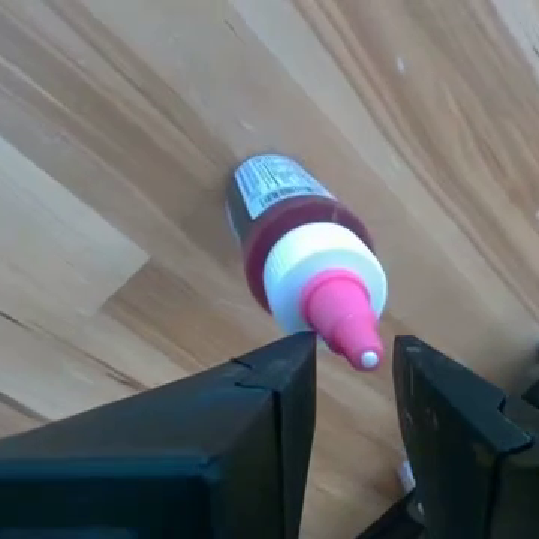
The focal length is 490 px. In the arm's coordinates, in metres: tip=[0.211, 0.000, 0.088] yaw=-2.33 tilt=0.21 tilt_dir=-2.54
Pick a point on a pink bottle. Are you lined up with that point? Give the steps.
Pink bottle: pixel (313, 268)
Spot straight below the gripper: (292, 220)
Gap right in the picture ≈ -0.008 m (as if seen from straight overhead; perspective puts the point's pixel right of the landing spot)
Gap up in the picture ≈ 0.016 m (as if seen from straight overhead; perspective puts the point's pixel below the landing spot)
Picture right, in the arm's axes = (cos(yaw), sin(yaw)) = (cos(-2.33), sin(-2.33)) = (-0.688, -0.725)
Picture up, in the arm's axes = (-sin(yaw), cos(yaw)) = (0.725, -0.688)
Move = gap right × picture right + gap up × picture up = -0.008 × (-0.688, -0.725) + 0.016 × (0.725, -0.688) = (0.017, -0.005) m
Target = tip + move = (0.211, 0.000) + (0.017, -0.005) = (0.228, -0.005) m
Length of the move = √(0.017² + (-0.005)²) = 0.018 m
Lined up (within 0.02 m)? 0.018 < 0.02, so yes
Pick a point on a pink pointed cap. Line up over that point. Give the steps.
Pink pointed cap: pixel (340, 316)
Spot straight below the gripper: (292, 220)
Gap right in the picture ≈ -0.005 m (as if seen from straight overhead; perspective puts the point's pixel right of the landing spot)
Gap up in the picture ≈ 0.010 m (as if seen from straight overhead; perspective puts the point's pixel below the landing spot)
Picture right, in the arm's axes = (cos(yaw), sin(yaw)) = (cos(-2.33), sin(-2.33)) = (-0.688, -0.725)
Picture up, in the arm's axes = (-sin(yaw), cos(yaw)) = (0.725, -0.688)
Move = gap right × picture right + gap up × picture up = -0.005 × (-0.688, -0.725) + 0.010 × (0.725, -0.688) = (0.011, -0.003) m
Target = tip + move = (0.211, 0.000) + (0.011, -0.003) = (0.222, -0.003) m
Length of the move = √(0.011² + (-0.003)²) = 0.011 m
Lined up before the move (within 0.02 m)? 0.011 < 0.02, so yes
